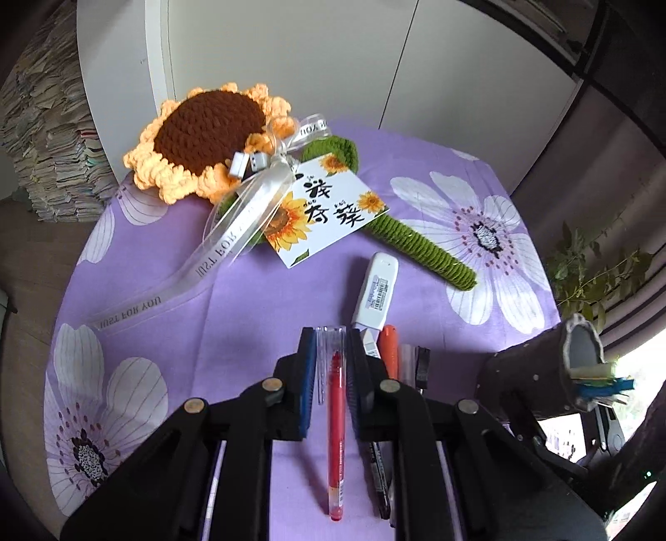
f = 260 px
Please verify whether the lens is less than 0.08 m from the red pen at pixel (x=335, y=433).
No.
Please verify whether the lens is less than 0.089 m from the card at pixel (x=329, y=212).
No.
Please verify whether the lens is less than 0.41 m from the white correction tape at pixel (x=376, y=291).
Yes.
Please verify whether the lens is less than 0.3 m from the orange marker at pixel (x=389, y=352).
Yes.
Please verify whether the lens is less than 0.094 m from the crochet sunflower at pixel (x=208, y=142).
No.
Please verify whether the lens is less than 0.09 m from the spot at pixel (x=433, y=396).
No.
